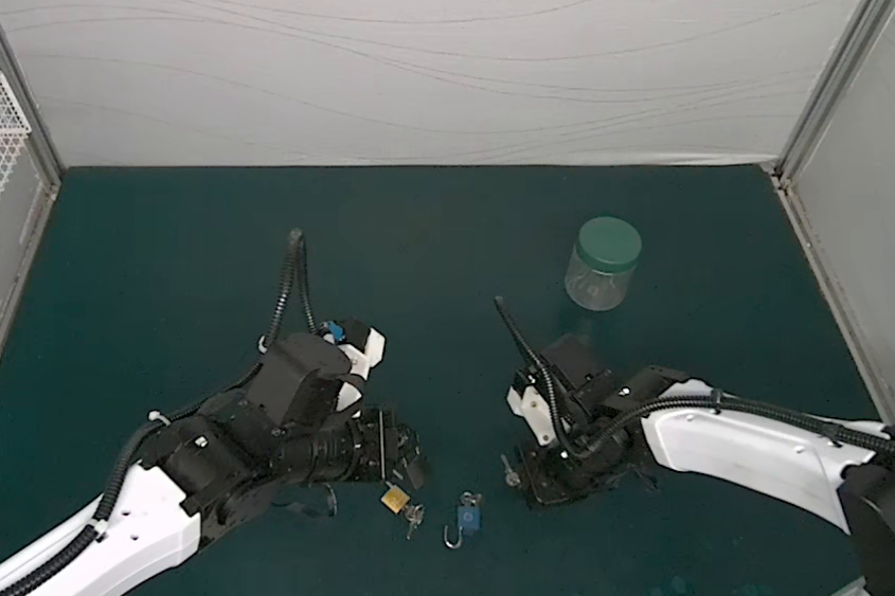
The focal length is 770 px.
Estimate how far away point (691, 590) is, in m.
0.837
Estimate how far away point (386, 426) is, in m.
0.676
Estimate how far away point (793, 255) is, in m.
1.156
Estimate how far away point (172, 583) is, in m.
0.527
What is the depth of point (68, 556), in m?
0.476
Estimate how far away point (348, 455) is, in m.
0.670
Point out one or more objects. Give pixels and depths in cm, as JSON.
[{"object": "brass padlock with keys", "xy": [393, 498], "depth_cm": 89.0}, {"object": "clear jar green lid", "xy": [608, 248], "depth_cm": 101.1}]
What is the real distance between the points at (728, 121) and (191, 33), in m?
0.818
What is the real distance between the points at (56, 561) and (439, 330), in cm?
38.9
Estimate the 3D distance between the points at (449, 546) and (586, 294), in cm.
41.1
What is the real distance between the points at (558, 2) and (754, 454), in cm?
69.8
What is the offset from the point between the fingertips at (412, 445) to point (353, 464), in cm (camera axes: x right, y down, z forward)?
-5.4, -0.9, -9.6
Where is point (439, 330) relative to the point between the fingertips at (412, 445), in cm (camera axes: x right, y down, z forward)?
2.5, -11.6, -1.9
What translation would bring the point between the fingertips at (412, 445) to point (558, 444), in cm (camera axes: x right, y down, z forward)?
14.8, 0.2, 1.1
